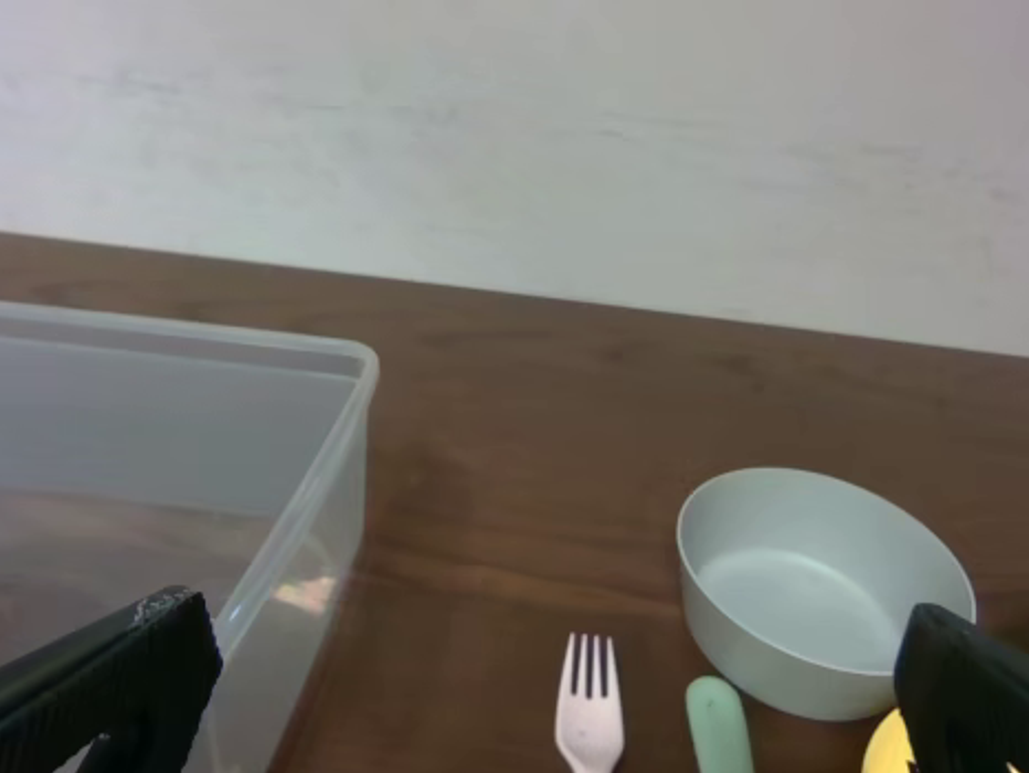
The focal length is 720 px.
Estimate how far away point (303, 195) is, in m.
0.596
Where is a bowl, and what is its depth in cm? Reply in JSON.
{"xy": [809, 562], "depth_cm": 35.7}
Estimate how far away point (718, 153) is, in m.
0.543
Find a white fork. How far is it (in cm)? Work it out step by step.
Location: (588, 696)
Opposite edges: (557, 714), (621, 714)
Apparent size = 621 − 557 = 64 px
Physical size ≈ 2.5 cm
Depth = focal length × physical size / apparent size = 720 × 2.5 / 64 = 28.1 cm
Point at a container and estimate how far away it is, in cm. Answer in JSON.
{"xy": [102, 456], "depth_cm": 35.3}
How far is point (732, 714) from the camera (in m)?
0.279
